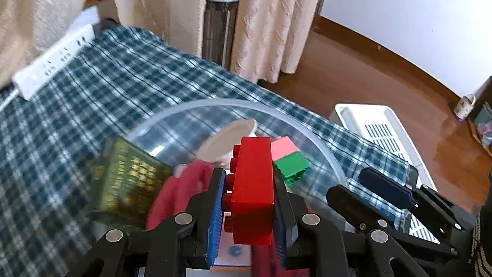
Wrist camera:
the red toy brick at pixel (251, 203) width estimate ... 19 millimeters
